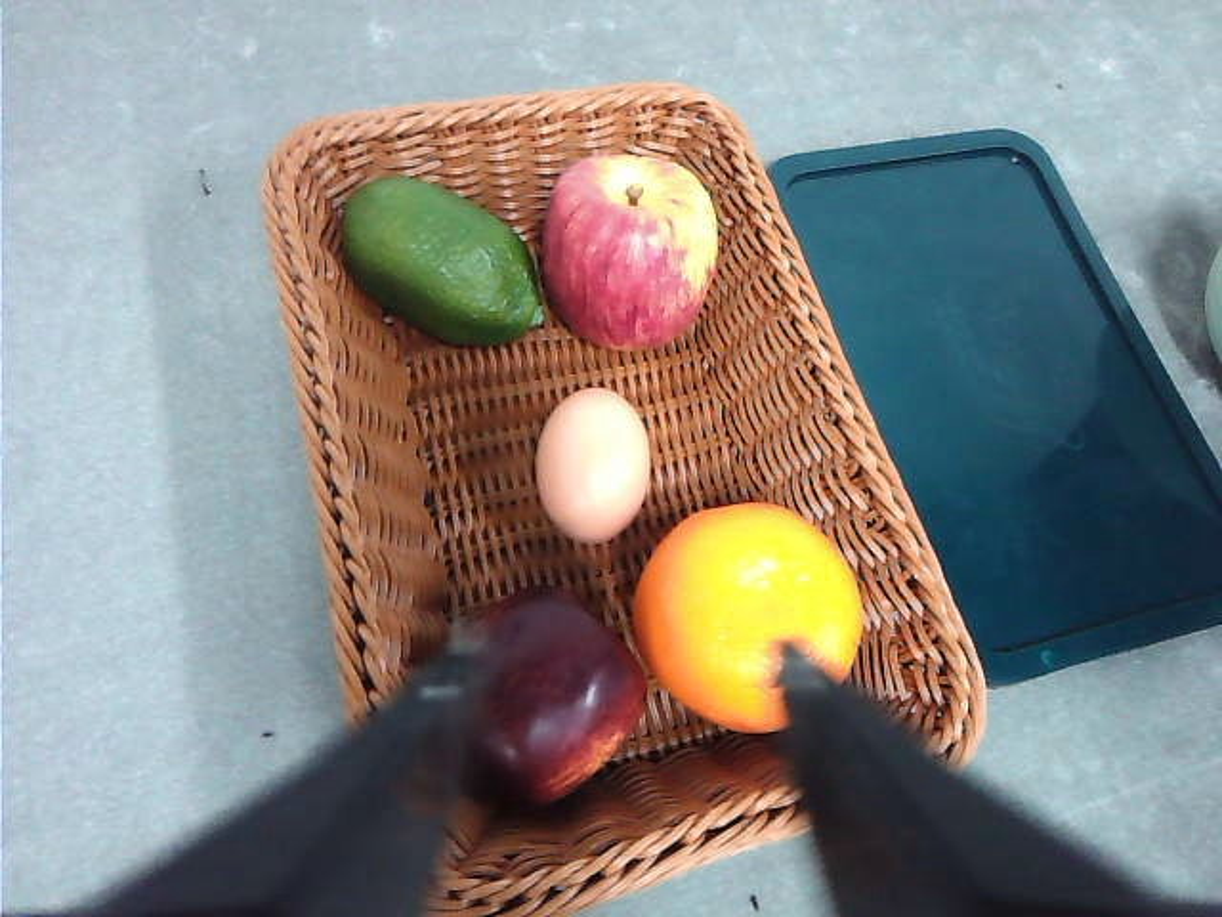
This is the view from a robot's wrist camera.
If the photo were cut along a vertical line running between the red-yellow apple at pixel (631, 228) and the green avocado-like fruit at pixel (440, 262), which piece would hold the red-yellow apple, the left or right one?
right
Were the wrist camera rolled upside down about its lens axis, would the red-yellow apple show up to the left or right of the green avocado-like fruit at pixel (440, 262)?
left
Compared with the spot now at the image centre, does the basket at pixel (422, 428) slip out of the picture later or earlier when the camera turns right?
earlier
